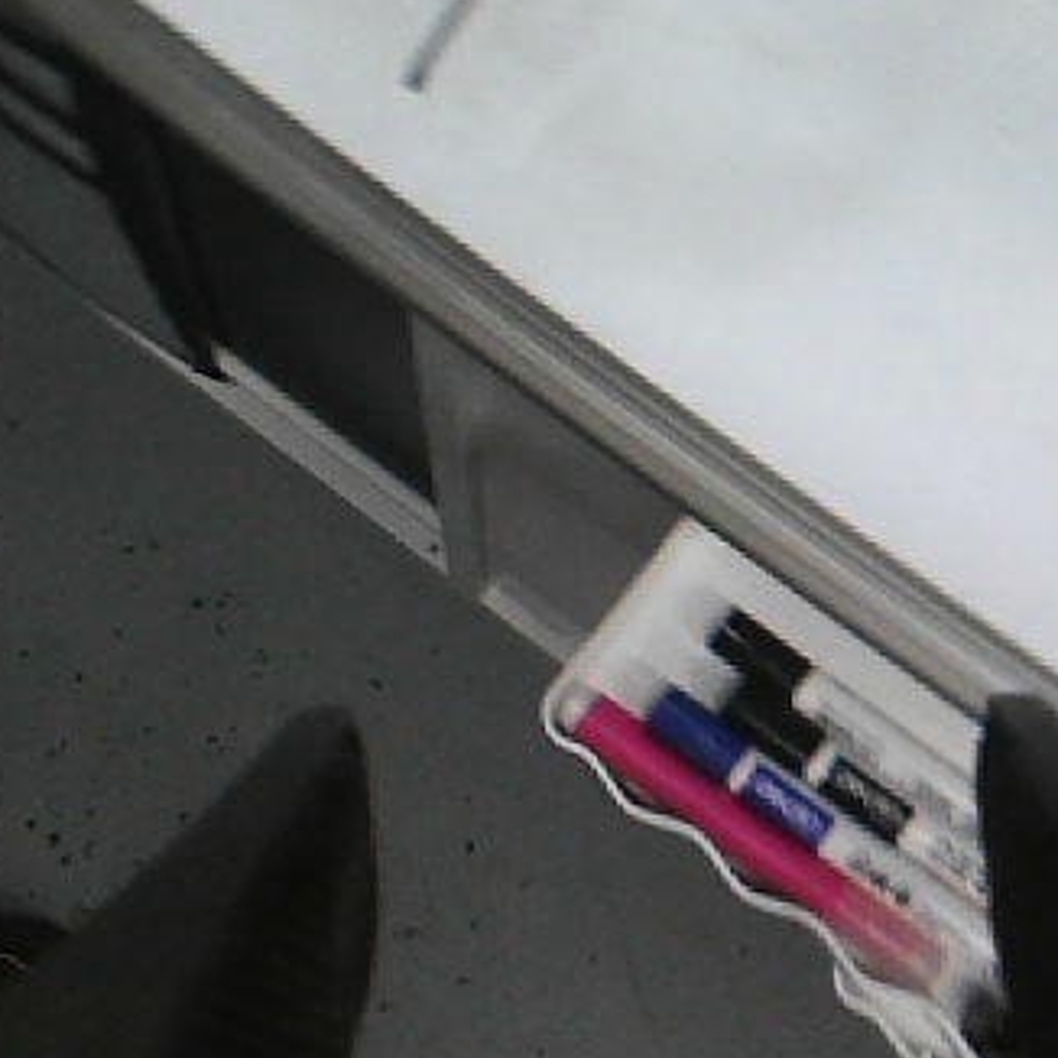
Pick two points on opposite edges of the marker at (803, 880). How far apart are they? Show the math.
True size: about 13.1 cm
Opposite edges: (566, 704), (939, 981)
Size in pixels = sqrt((939 - 566)^2 + (981 - 704)^2) = 465 px
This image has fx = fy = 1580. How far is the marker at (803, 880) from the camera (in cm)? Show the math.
Depth = focal length * true size / size in pixels = 1580 * 13.1 / 465 = 44.5 cm
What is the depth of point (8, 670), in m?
1.123
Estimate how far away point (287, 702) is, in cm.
112.6
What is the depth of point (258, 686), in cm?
112.9
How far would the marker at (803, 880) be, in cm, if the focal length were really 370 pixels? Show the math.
Depth = focal length * true size / size in pixels = 370 * 13.1 / 465 = 10.4 cm
